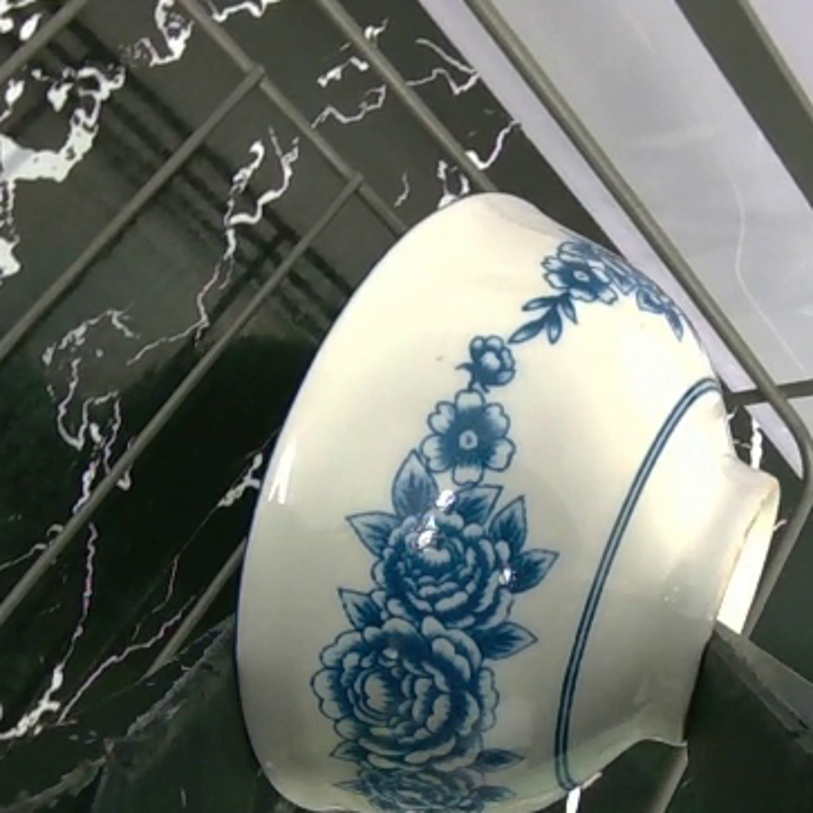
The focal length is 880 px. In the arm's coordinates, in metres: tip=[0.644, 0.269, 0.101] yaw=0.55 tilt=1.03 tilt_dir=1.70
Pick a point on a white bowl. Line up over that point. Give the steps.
White bowl: pixel (514, 522)
Spot straight below the gripper: (475, 636)
Offset right in the picture ≈ -0.017 m, ignoring height (the point only appears right of the landing spot because of the viewpoint)
Offset up in the picture ≈ 0.018 m
Picture right, in the arm's axes = (cos(yaw), sin(yaw)) = (cos(0.55), sin(0.55)) = (0.853, 0.523)
Picture up, in the arm's axes = (-sin(yaw), cos(yaw)) = (-0.523, 0.853)
Move = offset right * picture right + offset up * picture up = -0.017 * (0.853, 0.523) + 0.018 * (-0.523, 0.853) = (-0.024, 0.006) m
New position = tip + move = (0.644, 0.269) + (-0.024, 0.006) = (0.620, 0.275) m
Distance to move = sqrt((-0.024)^2 + 0.006^2) = 0.025 m
Lined up to begin with (within 0.02 m)? 0.025 >= 0.02, so no
